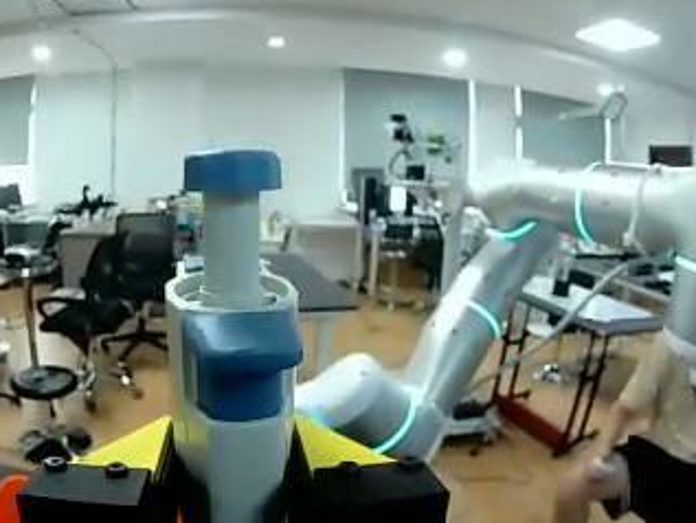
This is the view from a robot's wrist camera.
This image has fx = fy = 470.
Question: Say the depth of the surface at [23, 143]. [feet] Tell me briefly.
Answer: 14.3 ft from the camera.

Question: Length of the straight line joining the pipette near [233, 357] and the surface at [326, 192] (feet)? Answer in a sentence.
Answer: That's roughly 17.2 ft.

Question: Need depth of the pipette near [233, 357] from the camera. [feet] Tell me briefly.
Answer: Roughly 0.3 ft.

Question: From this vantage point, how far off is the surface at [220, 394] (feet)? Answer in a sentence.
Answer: Its depth is about 0.3 ft.

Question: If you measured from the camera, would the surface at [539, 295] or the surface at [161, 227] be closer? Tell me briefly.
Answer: Should be the surface at [539, 295].

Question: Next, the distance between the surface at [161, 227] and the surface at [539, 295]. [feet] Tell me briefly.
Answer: About 8.4 ft, straight-line.

